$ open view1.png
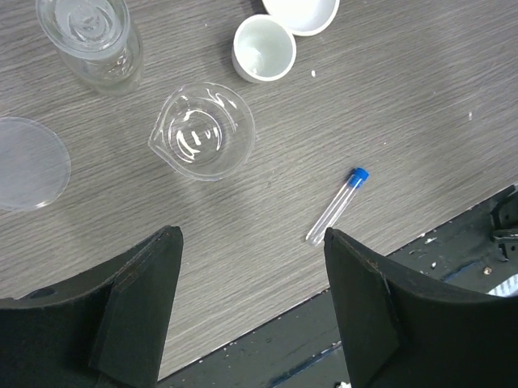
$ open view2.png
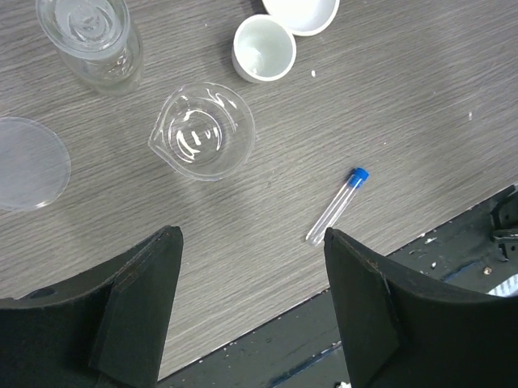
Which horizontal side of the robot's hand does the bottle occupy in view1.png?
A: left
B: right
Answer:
A: left
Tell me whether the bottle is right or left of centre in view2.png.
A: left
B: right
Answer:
A: left
